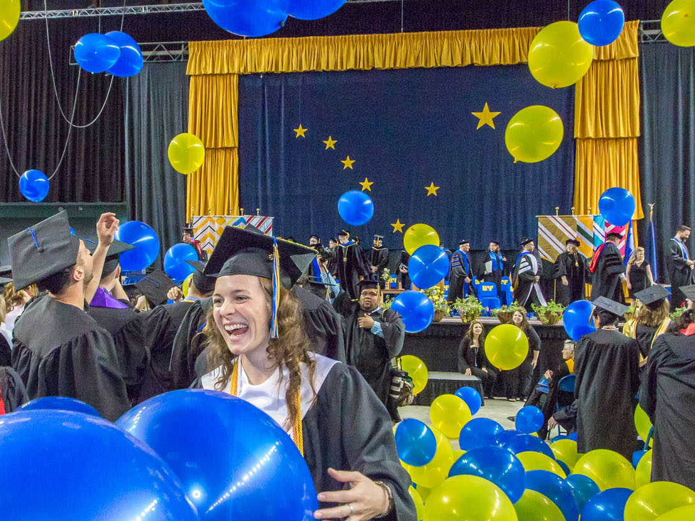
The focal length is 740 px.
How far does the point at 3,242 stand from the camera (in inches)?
579

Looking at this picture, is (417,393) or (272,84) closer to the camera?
(417,393)

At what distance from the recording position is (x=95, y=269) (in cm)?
280

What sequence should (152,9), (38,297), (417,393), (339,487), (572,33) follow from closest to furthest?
(339,487), (38,297), (572,33), (417,393), (152,9)

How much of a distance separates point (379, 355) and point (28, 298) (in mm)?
2484

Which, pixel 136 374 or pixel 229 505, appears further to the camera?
pixel 136 374

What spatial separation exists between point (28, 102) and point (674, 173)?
12154 mm

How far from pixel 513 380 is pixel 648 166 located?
6.36m

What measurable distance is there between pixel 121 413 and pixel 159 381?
757 millimetres

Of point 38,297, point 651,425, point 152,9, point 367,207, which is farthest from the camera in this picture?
point 152,9

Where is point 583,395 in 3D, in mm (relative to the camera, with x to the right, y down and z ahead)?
(1511, 878, 5020)

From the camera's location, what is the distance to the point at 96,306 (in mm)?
3182

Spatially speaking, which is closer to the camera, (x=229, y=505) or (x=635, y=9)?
(x=229, y=505)

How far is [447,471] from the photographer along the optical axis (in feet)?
13.4

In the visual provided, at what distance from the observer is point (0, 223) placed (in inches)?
590

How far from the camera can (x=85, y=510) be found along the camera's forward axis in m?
0.75

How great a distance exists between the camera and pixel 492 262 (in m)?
12.7

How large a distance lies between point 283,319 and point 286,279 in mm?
297

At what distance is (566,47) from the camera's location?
6.27m

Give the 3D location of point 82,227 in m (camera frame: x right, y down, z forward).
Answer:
(-5.51, -0.68, 14.71)

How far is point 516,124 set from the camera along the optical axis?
7.33 metres

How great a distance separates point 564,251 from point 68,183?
30.7ft

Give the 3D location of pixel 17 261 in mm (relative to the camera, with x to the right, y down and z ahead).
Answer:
(-1207, 5, 2567)
